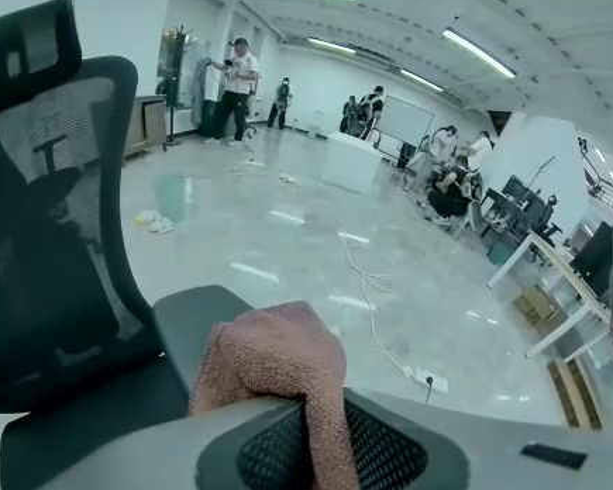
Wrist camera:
Q1. Is it the point at (x=465, y=363) or the point at (x=128, y=345) that's farther from the camera?
A1. The point at (x=465, y=363) is more distant.

Q2. Between the point at (x=348, y=345) and the point at (x=343, y=148), which is nearer the lens?
A2. The point at (x=348, y=345), I think.

Q3. Judge whether the point at (x=271, y=292) lies more than 70 cm away from the camera.
A3. Yep.

Q4. From the point at (x=128, y=345), how far is the point at (x=271, y=292)? Use centimetres.
A4. ~84.0 cm

Q5. The point at (x=513, y=358) — depth? Use centimetres.
A5. Roughly 105.9 cm from the viewpoint.

Q6. What's the distance to the point at (x=182, y=145) from the camera position? Use centimetres.
A6. I'd say 302.8 cm.

